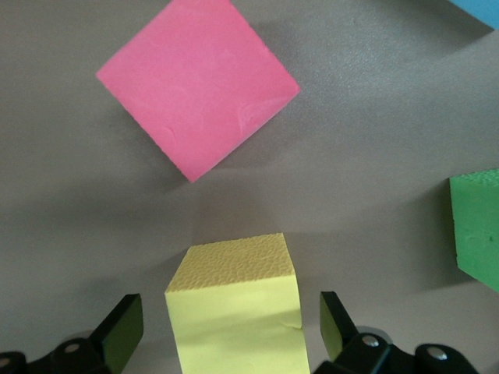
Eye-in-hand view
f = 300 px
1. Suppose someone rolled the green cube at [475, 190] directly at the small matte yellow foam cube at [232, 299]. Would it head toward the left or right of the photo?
left
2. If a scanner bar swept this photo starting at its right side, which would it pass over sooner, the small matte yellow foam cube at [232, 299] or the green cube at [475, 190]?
the green cube
